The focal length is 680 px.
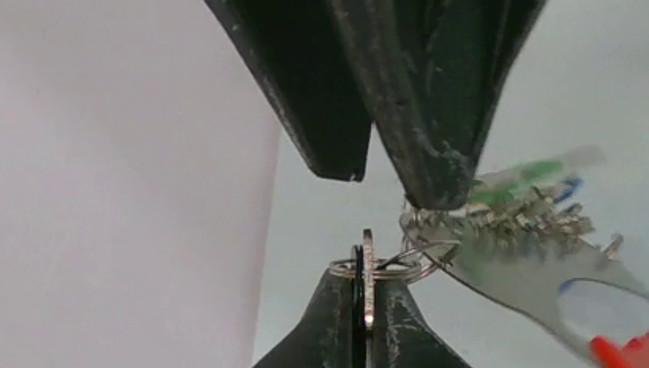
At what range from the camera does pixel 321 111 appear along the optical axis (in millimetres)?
144

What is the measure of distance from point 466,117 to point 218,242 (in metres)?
0.561

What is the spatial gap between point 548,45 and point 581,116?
5.3 cm

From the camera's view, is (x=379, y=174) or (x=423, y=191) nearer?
(x=423, y=191)

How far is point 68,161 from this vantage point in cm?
59.4

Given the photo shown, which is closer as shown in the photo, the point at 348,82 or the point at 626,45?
the point at 348,82

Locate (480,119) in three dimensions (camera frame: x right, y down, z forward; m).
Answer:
(0.030, -0.012, 0.129)

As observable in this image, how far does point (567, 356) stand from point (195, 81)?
422 millimetres

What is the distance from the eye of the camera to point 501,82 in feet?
0.420

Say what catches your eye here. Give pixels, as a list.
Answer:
- small silver wire ring [405, 267]
- keys [507, 220]

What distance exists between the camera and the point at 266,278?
680mm

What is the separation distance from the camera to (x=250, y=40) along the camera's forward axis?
0.132 metres

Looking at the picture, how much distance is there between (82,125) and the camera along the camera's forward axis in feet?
1.962

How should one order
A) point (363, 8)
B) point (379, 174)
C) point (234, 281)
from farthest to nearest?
point (234, 281) → point (379, 174) → point (363, 8)

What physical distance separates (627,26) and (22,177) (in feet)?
1.553

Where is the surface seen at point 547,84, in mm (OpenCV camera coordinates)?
(136, -60, 405)

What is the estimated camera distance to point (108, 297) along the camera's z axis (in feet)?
2.030

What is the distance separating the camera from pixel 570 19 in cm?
39.4
